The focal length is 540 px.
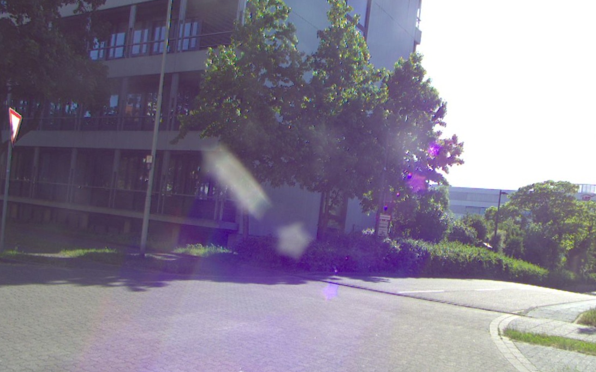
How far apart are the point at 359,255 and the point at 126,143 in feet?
50.3

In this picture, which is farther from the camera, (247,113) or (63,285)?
(247,113)

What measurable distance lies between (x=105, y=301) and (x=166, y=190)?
18.0 meters

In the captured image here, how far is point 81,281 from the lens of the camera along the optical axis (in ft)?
33.4

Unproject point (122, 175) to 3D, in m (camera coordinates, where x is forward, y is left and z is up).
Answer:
(31.02, 9.50, 0.47)

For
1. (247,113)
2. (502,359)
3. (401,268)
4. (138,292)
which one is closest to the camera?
(502,359)

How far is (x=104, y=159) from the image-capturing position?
3179 centimetres

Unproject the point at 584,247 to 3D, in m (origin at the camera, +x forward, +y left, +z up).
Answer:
(63.56, -35.83, -7.27)

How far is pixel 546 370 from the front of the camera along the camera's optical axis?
20.0 feet

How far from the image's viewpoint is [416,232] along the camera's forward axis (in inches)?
1085

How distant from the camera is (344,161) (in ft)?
61.3

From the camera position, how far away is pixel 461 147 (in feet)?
81.4

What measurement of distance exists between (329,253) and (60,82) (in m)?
9.18

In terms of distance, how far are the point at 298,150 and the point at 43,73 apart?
23.8ft

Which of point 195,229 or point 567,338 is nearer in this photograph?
point 567,338

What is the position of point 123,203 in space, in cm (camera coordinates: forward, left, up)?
(3002, 922, -99)

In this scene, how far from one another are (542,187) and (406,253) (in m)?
38.4

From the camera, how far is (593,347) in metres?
7.44

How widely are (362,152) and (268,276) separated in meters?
6.64

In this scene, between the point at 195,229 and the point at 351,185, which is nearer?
the point at 351,185

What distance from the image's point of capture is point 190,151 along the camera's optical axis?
83.2 ft

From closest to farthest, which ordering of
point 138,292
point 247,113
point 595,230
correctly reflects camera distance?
point 138,292 < point 247,113 < point 595,230

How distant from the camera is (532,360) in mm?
6574
